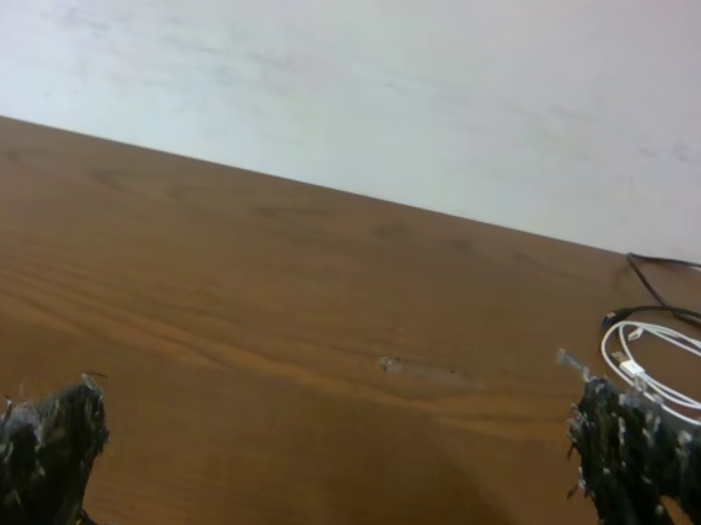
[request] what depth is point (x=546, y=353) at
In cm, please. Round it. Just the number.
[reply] 41
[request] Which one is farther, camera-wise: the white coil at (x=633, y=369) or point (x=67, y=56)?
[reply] point (x=67, y=56)
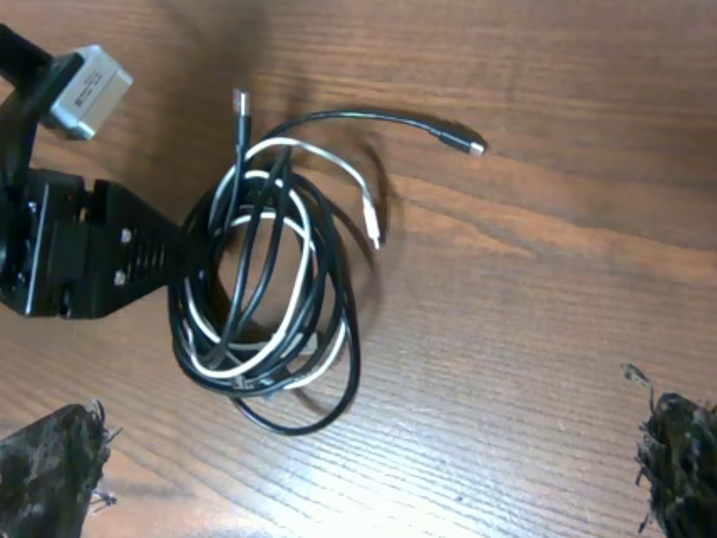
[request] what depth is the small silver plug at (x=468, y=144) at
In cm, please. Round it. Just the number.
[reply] 30
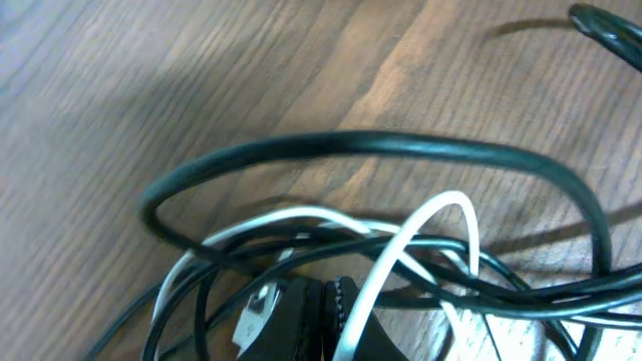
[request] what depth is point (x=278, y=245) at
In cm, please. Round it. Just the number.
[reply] 13
